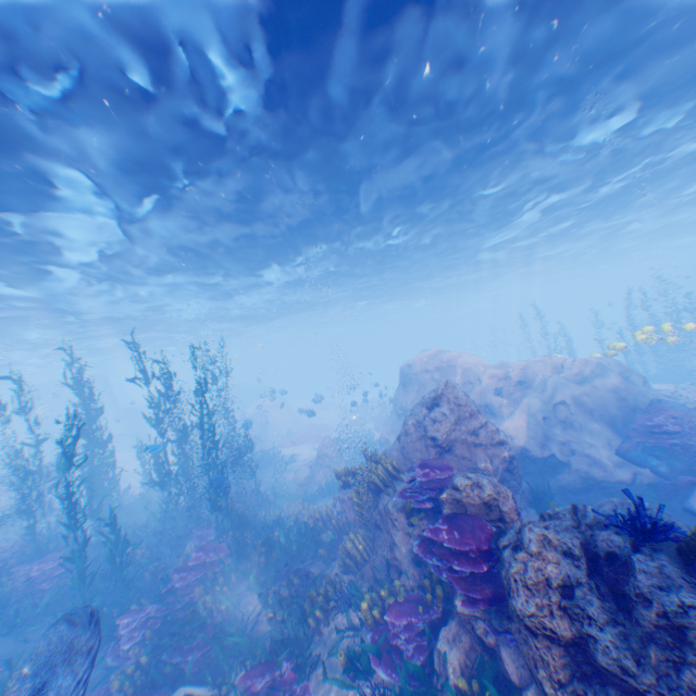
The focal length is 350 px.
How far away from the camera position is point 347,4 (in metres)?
6.89

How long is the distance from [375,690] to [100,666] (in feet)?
24.6

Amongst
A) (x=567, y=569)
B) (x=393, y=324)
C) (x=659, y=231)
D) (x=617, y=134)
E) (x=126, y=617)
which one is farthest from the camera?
(x=393, y=324)

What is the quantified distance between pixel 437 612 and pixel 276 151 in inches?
487

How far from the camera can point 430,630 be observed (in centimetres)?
577

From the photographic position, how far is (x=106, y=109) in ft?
26.8

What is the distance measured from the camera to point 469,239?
79.5ft

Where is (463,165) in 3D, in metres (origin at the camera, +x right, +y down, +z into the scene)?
(4.66, -7.34, 14.02)

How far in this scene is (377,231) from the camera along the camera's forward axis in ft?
63.0

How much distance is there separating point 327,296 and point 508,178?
19975 millimetres

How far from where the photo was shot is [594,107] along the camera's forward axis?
1184cm

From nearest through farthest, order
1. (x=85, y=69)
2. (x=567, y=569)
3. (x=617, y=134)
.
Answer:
(x=567, y=569) → (x=85, y=69) → (x=617, y=134)

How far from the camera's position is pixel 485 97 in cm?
1030

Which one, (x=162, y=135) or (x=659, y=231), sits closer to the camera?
(x=162, y=135)

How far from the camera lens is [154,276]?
19.4 metres

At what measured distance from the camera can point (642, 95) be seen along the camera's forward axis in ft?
38.4

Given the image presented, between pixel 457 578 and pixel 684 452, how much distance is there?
405 inches

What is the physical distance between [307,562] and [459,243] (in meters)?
21.9

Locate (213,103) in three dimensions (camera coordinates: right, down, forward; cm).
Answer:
(-333, -605, 862)

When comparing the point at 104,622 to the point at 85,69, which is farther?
the point at 104,622

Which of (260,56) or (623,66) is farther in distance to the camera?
(623,66)

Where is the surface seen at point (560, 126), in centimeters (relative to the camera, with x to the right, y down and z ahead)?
(770, -802, 1261)

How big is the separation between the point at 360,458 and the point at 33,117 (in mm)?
20342
